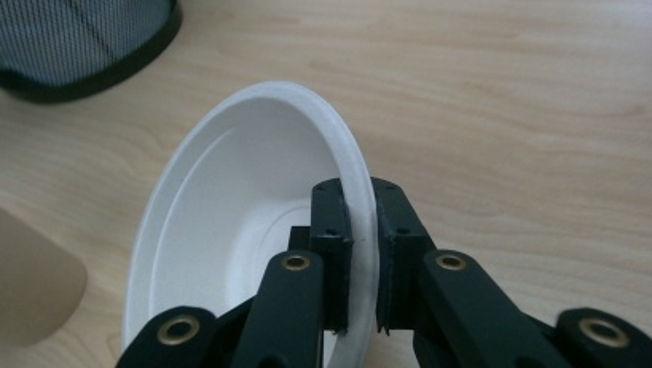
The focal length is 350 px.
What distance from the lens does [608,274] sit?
0.511 ft

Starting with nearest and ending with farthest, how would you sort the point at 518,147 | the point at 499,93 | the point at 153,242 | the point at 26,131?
the point at 153,242 < the point at 518,147 < the point at 499,93 < the point at 26,131

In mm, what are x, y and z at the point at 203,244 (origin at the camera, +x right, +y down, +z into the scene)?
(-64, 32, 179)

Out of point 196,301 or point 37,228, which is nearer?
point 196,301

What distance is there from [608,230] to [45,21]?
377mm

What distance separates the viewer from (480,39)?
0.836 ft

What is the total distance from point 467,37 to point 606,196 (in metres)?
0.15

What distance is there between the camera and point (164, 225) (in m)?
0.17

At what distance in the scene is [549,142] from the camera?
19.7cm

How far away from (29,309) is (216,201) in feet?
0.34

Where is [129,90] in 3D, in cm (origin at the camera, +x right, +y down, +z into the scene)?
(-16.8, -8.1, 29.4)

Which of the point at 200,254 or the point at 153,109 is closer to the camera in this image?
the point at 200,254

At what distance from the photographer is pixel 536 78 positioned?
225 mm

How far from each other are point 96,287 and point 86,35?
0.20 m

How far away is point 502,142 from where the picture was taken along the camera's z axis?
203 millimetres

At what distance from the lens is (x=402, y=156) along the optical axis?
0.686 feet

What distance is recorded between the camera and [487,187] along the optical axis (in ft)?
0.62
